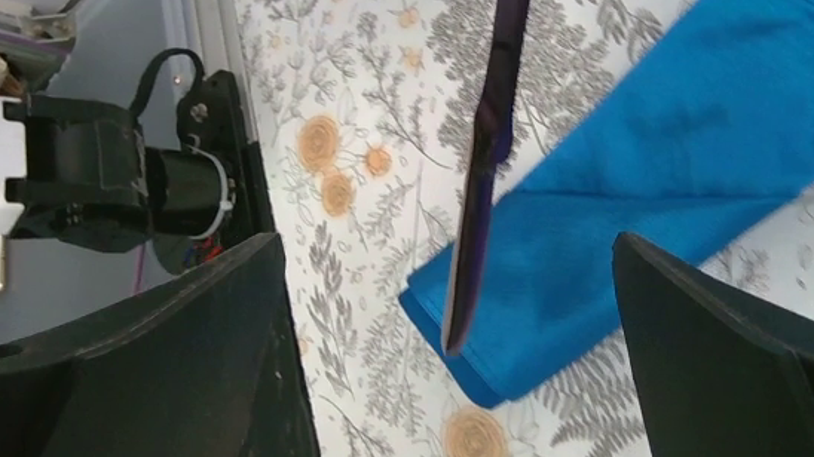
Lining my fingers up with the napkin at pixel 793,61 takes a sideways move of 14.1 cm right.
The approach-axis offset between the TCP and the napkin at pixel 793,61 is 10.7 cm.
